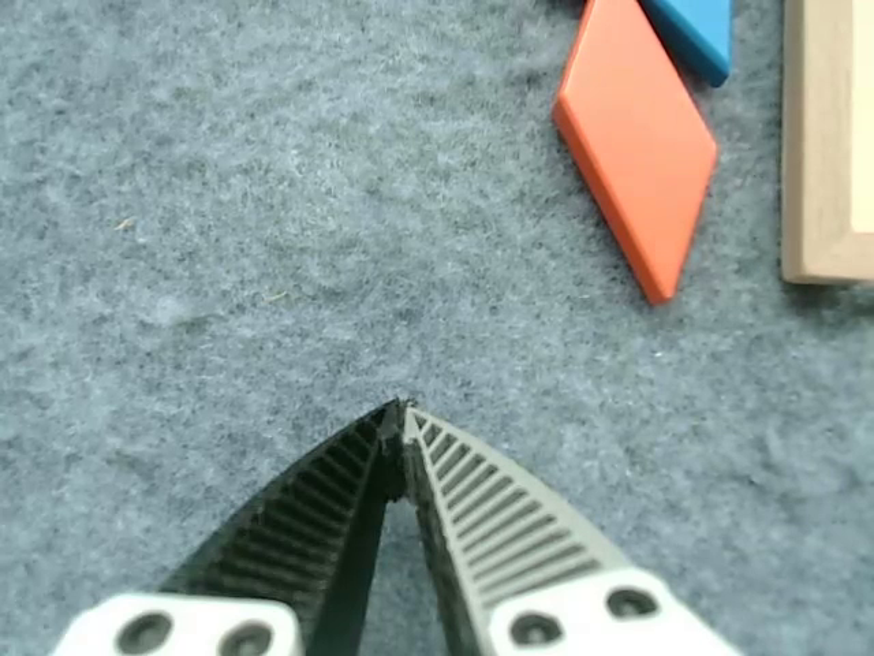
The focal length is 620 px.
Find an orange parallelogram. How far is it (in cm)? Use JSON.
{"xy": [635, 144], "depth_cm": 12.7}
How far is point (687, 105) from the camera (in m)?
0.128
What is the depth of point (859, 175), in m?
0.124
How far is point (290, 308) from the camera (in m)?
0.137
